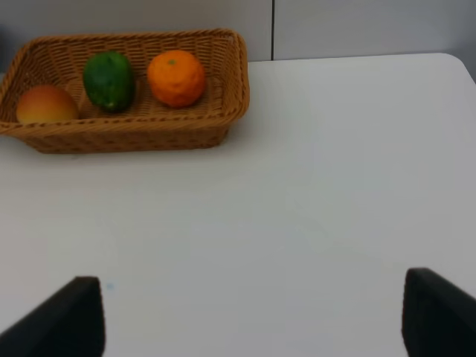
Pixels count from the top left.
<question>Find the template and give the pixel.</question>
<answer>No template in view, so I can't say.</answer>
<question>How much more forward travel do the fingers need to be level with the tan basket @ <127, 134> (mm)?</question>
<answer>~391 mm</answer>
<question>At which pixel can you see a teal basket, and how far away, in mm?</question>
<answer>I can't answer that: there isn't a teal basket in the photo.</answer>
